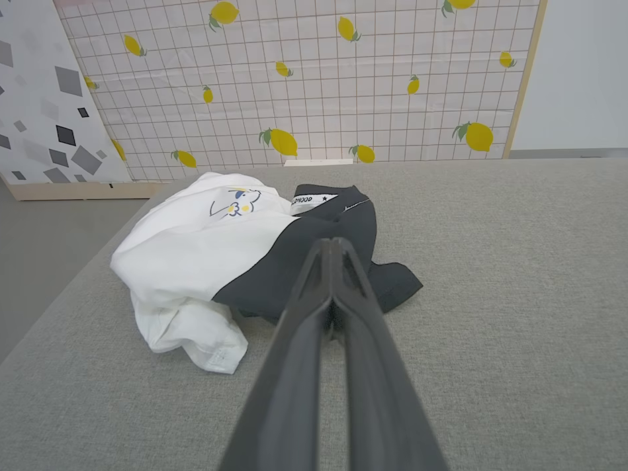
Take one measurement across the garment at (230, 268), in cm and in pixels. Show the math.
Real size ≈ 21.0 cm
Edges: (134, 307), (374, 210)
Size in the image = √((374 − 134)² + (307 − 210)²) = 259 px
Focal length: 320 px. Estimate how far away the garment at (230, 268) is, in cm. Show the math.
Depth = focal length × real size / size in the image = 320 × 21.0 / 259 = 25.9 cm
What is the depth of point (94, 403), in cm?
23.1
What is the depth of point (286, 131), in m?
0.984
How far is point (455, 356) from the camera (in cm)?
23.1
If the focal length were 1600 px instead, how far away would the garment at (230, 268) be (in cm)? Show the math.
Depth = focal length × real size / size in the image = 1600 × 21.0 / 259 = 129.7 cm
